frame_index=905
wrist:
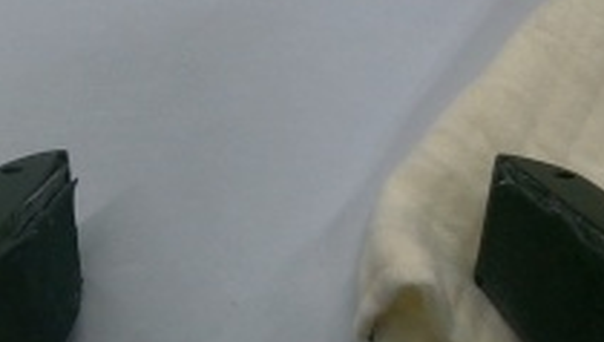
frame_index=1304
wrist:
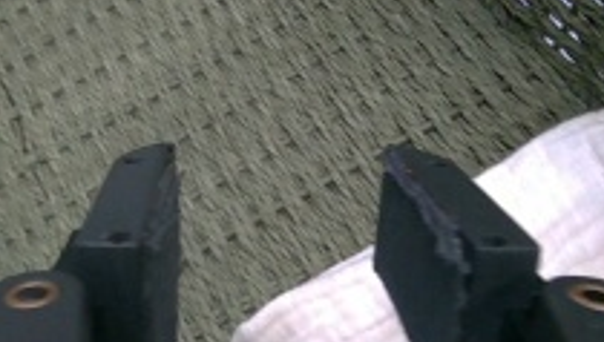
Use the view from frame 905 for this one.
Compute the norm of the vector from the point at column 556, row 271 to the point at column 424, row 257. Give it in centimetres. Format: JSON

{"value_cm": 1.9}

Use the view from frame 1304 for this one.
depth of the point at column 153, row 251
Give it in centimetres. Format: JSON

{"value_cm": 8.1}

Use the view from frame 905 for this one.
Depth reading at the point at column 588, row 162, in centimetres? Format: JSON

{"value_cm": 11.0}

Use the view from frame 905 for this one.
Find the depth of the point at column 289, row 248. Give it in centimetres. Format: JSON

{"value_cm": 10.8}

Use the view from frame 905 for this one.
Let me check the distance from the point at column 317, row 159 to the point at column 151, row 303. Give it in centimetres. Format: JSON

{"value_cm": 4.1}

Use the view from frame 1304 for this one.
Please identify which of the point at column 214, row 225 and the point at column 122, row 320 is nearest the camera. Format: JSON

{"value": "point at column 122, row 320"}

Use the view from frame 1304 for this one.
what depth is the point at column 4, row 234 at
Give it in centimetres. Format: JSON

{"value_cm": 22.9}

